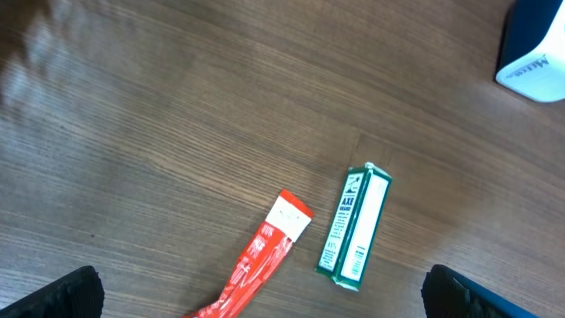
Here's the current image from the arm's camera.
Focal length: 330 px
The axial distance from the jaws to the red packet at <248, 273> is 11.7 centimetres.
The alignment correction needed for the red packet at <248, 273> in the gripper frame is 1.2 centimetres to the left and 10.9 centimetres down.
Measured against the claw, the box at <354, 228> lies right.
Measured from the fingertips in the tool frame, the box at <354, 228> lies 7.1 centimetres to the right, 8.3 centimetres down and 13.9 centimetres forward.
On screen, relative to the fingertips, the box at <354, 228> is higher.
